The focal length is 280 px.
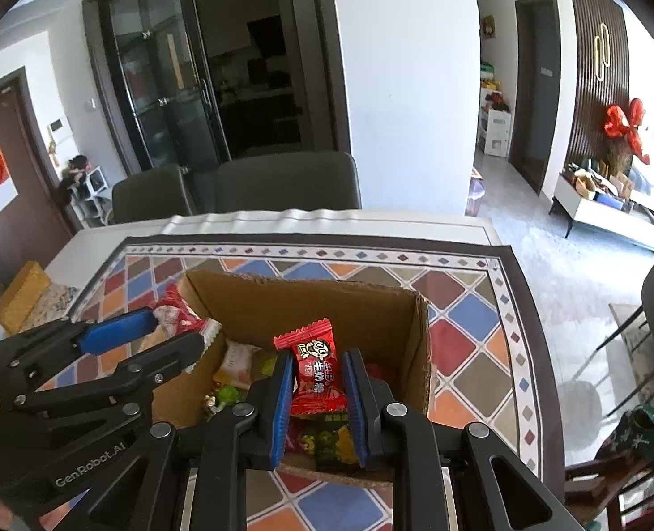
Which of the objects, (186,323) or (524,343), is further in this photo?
(524,343)

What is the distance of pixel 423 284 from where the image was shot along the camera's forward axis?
0.416 meters

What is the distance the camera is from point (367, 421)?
71mm

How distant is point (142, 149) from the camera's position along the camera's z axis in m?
1.470

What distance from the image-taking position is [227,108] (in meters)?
2.841

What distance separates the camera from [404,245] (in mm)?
492

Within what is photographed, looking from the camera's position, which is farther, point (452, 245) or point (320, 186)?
point (320, 186)

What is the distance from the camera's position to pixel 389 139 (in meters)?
1.156

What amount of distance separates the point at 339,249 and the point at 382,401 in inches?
16.79

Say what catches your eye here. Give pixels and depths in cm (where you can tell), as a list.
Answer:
- yellow block [19,297]
- small red candy packet [317,369]: 10.8 cm

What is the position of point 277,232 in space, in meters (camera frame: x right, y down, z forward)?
(-0.101, -0.068, 0.562)

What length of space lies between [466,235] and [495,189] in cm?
217.7

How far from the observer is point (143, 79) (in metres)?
1.137

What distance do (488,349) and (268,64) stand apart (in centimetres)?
361.0

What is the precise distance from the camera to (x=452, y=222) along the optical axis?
53.7cm

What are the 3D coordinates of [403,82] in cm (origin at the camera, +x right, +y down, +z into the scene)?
(32.6, -78.5, 95.6)

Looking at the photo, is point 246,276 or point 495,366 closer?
point 246,276

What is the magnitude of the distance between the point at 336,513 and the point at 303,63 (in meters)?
1.598
